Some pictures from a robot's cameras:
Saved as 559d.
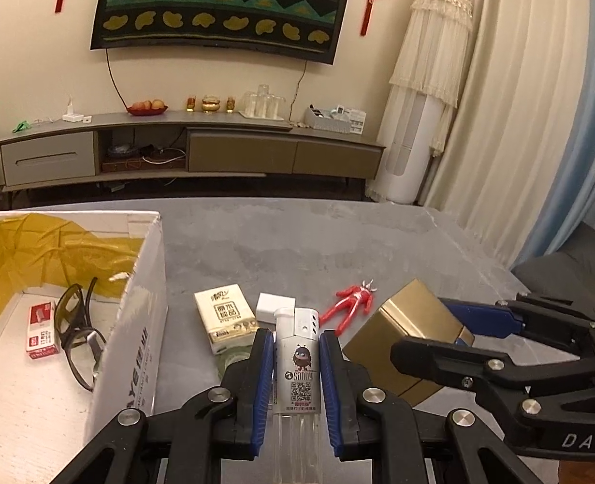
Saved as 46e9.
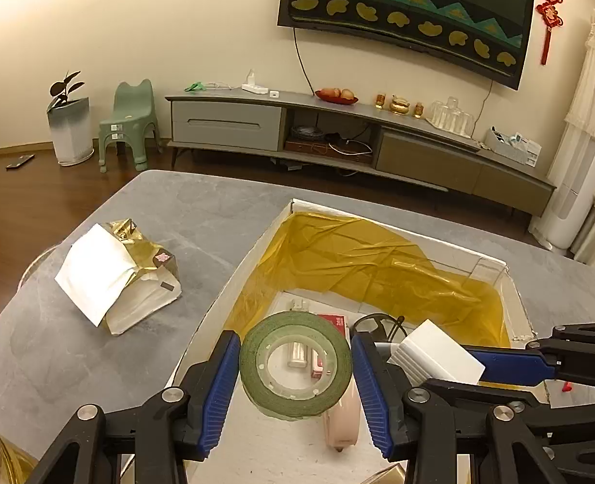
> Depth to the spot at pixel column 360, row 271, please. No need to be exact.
0.29 metres
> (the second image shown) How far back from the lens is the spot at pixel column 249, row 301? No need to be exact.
0.23 metres
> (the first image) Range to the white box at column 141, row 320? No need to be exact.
0.19 metres
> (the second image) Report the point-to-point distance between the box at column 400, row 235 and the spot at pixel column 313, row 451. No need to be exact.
0.20 metres
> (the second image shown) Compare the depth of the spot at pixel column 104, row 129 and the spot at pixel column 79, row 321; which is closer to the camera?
the spot at pixel column 79, row 321
